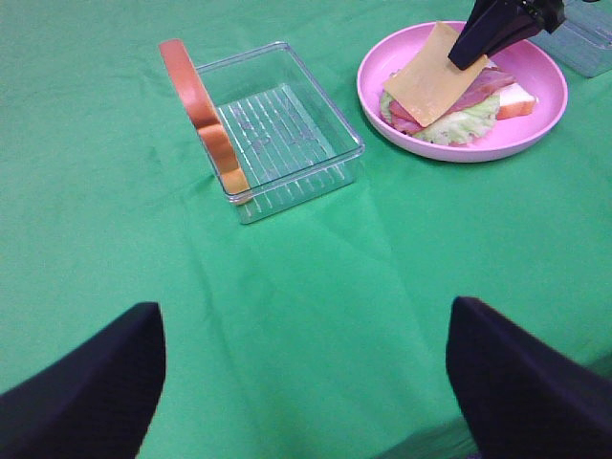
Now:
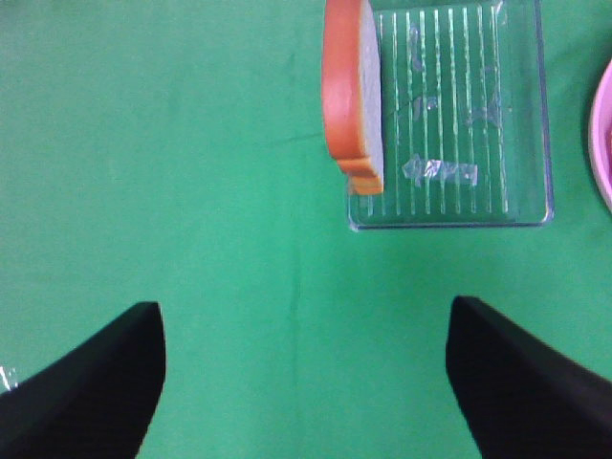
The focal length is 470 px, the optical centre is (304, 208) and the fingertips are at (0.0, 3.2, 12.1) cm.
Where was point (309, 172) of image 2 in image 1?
[190, 208]
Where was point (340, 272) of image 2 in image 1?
[242, 263]
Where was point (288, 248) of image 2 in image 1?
[189, 265]
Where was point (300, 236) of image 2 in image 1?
[198, 252]
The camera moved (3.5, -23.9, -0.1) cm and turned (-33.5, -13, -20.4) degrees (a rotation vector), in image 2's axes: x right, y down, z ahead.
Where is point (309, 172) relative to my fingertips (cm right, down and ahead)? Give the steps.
Same point in image 1: (190, 208)
Lens distortion: small
With the camera's turn undone = (190, 208) rotated by (33.5, 13, 20.4) degrees = (352, -124)
Disparity in y = -124 - 172 = -296 px
Pixels from centre = -124 - 208 = -332 px
Depth = (focal length * move down - pixels from centre * move ahead) / disparity = (470 * (-23.9) - (-332) * (-0.1)) / (-296) = (-11233 - 33.2) / (-296) = -11266.2 / (-296) = 38.1 cm
Right of the camera = (x - centre x) * depth / focal length = (309 - 304) * 38.1 / 470 = 0.4 cm
Down from the camera = (y - centre y) * depth / focal length = (172 - 208) * 38.1 / 470 = -2.9 cm
Offset = (right, down, depth) - fingertips = (0.4, -2.9, 38.1) - (0.0, 3.2, 12.1) = (0.4, -6.1, 26.0) cm
Would closing now pinch that exact spot? no
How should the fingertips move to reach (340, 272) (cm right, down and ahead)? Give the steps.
Same point in image 1: (242, 263)
Lens distortion: small
With the camera's turn undone = (242, 263) rotated by (33.5, 13, 20.4) degrees = (386, -33)
Disparity in y = -33 - 272 = -305 px
Pixels from centre = -33 - 208 = -241 px
Depth = (focal length * move down - pixels from centre * move ahead) / disparity = (470 * (-23.9) - (-241) * (-0.1)) / (-305) = (-11233 - 24.1) / (-305) = -11257.1 / (-305) = 36.9 cm
Right of the camera = (x - centre x) * depth / focal length = (340 - 304) * 36.9 / 470 = 2.8 cm
Down from the camera = (y - centre y) * depth / focal length = (272 - 208) * 36.9 / 470 = 5.0 cm
Offset = (right, down, depth) - fingertips = (2.8, 5.0, 36.9) - (0.0, 3.2, 12.1) = (2.8, 1.8, 24.8) cm
Would closing now pinch that exact spot? no
